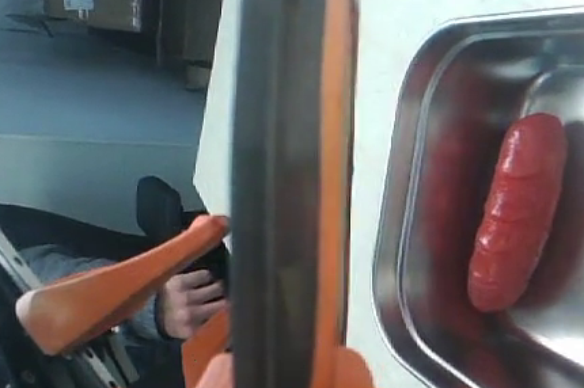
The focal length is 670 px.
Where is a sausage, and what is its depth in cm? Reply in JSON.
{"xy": [527, 179], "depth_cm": 28.2}
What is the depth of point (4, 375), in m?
0.265
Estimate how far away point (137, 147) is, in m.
1.582
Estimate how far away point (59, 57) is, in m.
2.079
